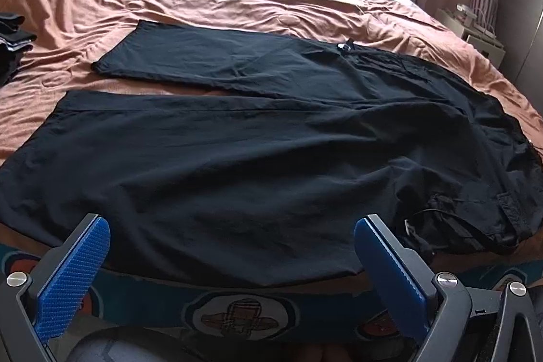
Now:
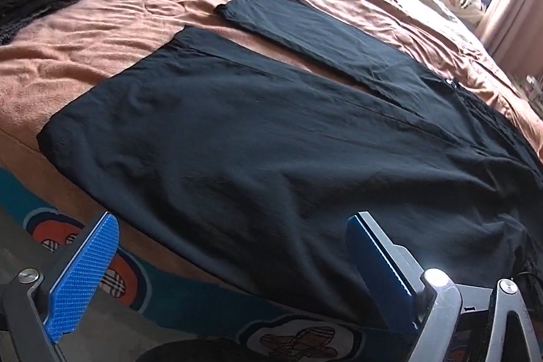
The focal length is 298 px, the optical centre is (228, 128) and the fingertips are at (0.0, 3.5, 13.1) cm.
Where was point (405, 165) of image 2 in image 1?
[251, 147]
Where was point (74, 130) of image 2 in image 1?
out of view
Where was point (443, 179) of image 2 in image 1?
[298, 147]
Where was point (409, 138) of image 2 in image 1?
[258, 122]
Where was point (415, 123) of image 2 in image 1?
[264, 106]
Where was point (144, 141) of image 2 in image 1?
[36, 188]
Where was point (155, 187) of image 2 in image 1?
[45, 214]
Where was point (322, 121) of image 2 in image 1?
[166, 135]
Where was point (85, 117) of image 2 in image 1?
[1, 182]
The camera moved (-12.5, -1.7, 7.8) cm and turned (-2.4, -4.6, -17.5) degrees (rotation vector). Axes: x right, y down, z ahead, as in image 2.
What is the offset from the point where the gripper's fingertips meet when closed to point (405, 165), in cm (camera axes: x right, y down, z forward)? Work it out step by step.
Same point in image 1: (251, 147)
Lens distortion: too large to triangulate
Estimated depth ≈ 23.8 cm
Right of the camera ≈ 16.4 cm
Down from the camera ≈ 3.3 cm
From the fingertips = (right, down, depth) − fingertips = (16.4, 3.3, 23.8) − (0.0, 3.5, 13.1) = (16.4, -0.2, 10.7) cm
Between the fingers? no
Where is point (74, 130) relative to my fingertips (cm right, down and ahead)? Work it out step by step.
Same point in image 1: out of view, so can't triangulate
Estimated depth ≈ 17.1 cm
Right of the camera ≈ -9.7 cm
Down from the camera ≈ 0.1 cm
From the fingertips = (right, down, depth) − fingertips = (-9.7, 0.1, 17.1) − (0.0, 3.5, 13.1) = (-9.7, -3.4, 4.0) cm
Between the fingers? no
